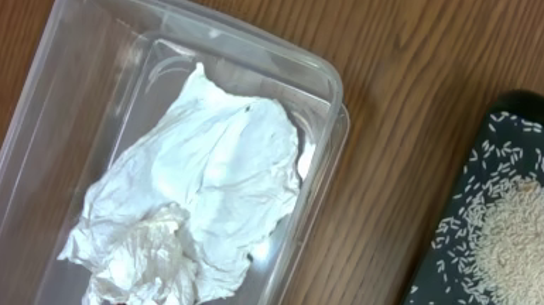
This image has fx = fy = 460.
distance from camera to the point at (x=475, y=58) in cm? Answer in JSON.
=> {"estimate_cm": 34.4}
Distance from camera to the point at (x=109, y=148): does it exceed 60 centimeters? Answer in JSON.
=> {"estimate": false}
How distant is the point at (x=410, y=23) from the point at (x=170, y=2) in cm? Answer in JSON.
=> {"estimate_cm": 18.2}
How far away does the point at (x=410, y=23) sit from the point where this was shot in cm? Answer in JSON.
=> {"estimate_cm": 35.6}
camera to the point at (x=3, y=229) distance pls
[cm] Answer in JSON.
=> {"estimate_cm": 32.9}
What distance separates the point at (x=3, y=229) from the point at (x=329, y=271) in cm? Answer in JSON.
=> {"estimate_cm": 23.2}
